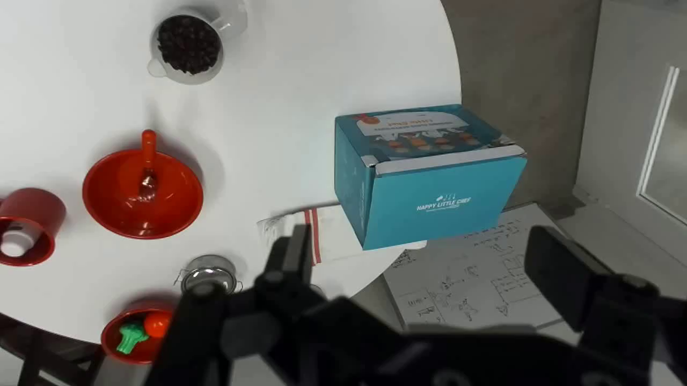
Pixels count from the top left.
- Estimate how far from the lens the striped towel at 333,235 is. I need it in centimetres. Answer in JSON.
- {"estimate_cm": 78.6}
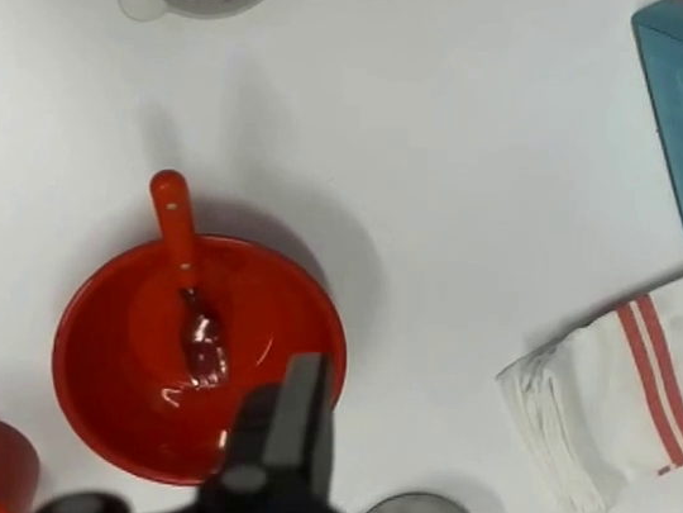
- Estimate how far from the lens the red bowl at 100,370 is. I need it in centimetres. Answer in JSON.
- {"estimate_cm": 54.6}
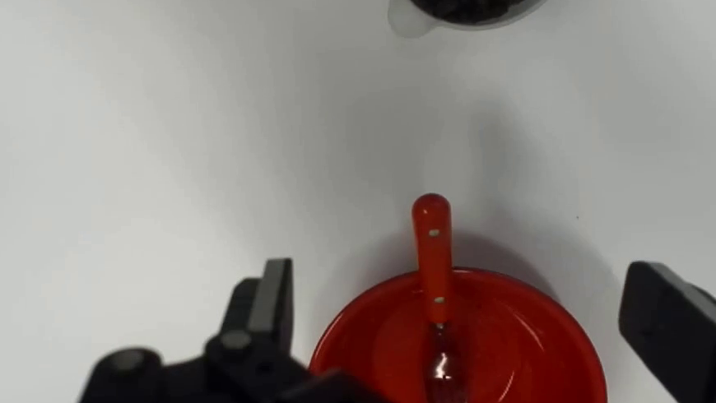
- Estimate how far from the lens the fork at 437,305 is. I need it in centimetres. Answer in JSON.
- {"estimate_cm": 32.8}
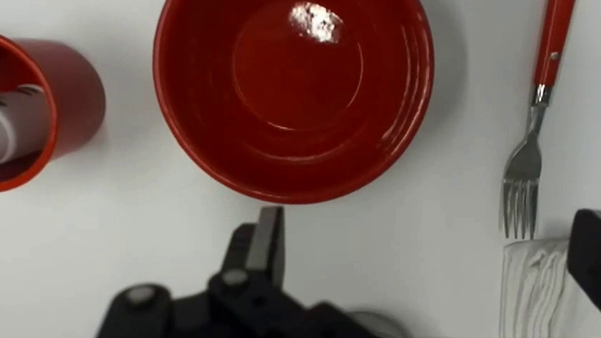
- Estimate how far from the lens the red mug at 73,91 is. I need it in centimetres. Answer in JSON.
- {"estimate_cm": 32.6}
